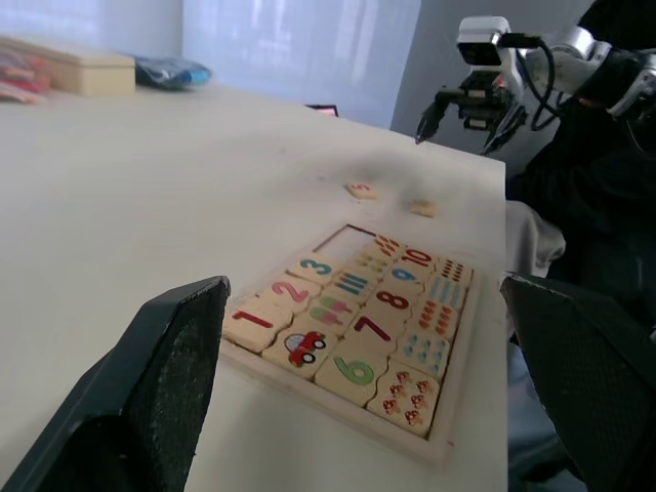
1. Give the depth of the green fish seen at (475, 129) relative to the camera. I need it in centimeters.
Can't see any green fish.
2. At which pixel can you see the board, and how far away, in centimeters?
(356, 328), 22.3 cm
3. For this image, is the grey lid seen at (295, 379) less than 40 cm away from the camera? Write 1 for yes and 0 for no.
No grey lid visible.
